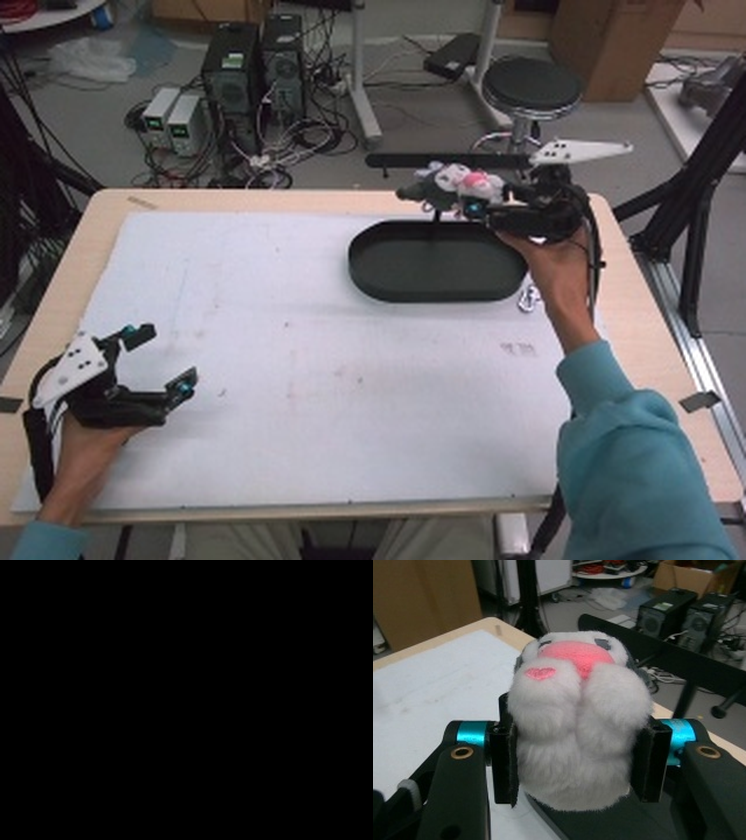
Give me the range from the camera to the plush toy at (577, 718). In centimetres, please. Round it. Say it as you would aloud. Eight centimetres.
Compute the depth of the spot at pixel (707, 745) in camera coordinates. In centimetres, please. Round it. Say it as you would aloud. Seven centimetres.
From where the camera stands, is the spot at pixel (506, 584) or the spot at pixel (695, 673) closer? The spot at pixel (695, 673).
Which of the spot at pixel (537, 687) or the spot at pixel (391, 696) is the shorter distance from the camera? The spot at pixel (537, 687).
How distant is the spot at pixel (506, 584) from the plush toy at (577, 718)? In centimetres, please. Round it. Say it as you would aloud. Two hundred twenty-two centimetres.
